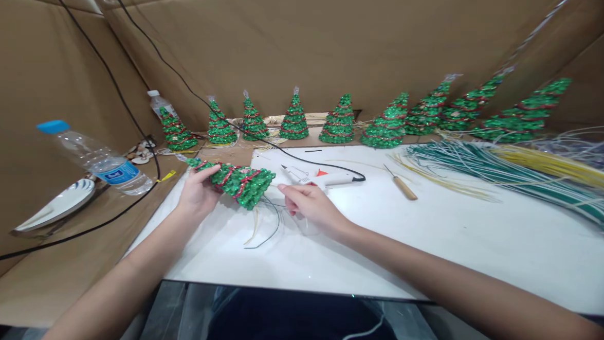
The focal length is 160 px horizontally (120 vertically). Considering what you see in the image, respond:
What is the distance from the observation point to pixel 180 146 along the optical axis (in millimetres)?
443

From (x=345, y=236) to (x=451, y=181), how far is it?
0.315 metres

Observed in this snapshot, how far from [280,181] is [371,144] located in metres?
0.301

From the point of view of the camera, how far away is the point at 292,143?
0.521 m

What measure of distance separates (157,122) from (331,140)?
1.940ft

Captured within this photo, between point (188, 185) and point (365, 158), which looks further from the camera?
point (365, 158)

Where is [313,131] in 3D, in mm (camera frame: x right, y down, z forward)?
(35, -182, 605)

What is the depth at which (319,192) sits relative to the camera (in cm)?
25.8

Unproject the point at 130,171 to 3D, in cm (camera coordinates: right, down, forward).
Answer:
(-35.1, 0.5, 25.7)

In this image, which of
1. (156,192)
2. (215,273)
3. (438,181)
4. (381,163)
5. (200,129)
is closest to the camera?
(215,273)

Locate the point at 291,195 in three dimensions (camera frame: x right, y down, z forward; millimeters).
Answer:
(-16, 50, 246)

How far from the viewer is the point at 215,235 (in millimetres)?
253

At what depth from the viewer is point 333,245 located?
0.271 meters

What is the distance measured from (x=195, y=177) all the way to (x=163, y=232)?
106 millimetres

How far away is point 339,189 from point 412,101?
625 mm

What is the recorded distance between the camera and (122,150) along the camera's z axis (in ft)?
1.132

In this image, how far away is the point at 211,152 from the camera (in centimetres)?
45.5

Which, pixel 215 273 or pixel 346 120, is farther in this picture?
pixel 346 120

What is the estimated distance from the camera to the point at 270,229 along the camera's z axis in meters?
0.276

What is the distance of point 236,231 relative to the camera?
26.4cm

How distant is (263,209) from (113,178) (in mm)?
308

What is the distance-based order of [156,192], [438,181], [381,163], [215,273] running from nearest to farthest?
[215,273], [156,192], [438,181], [381,163]

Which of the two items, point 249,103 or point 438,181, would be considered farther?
point 249,103
